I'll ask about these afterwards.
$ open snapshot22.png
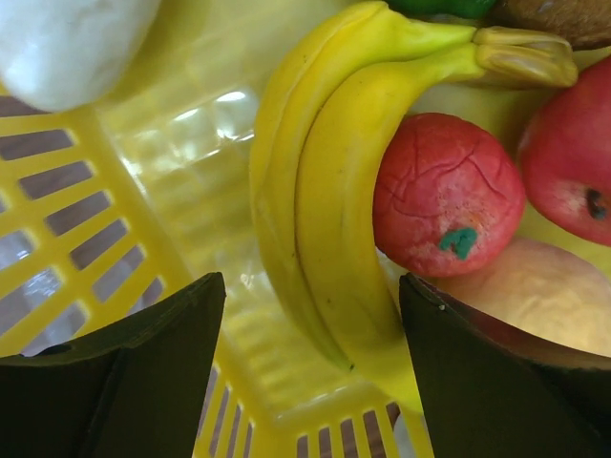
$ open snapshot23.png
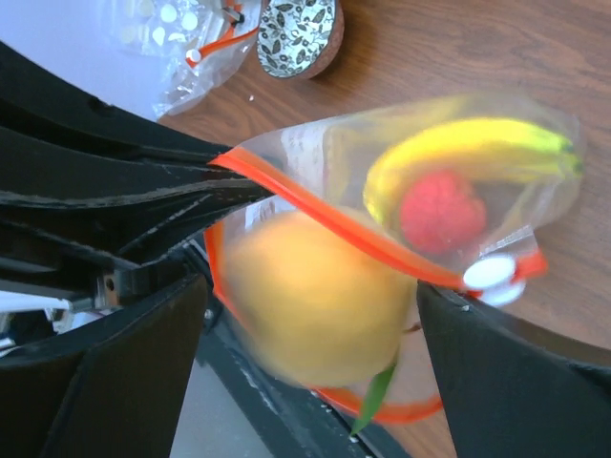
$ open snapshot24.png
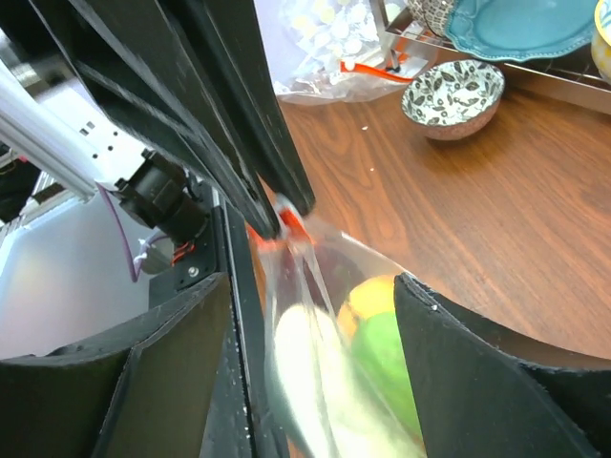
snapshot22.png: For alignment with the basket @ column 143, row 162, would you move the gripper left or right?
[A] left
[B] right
A
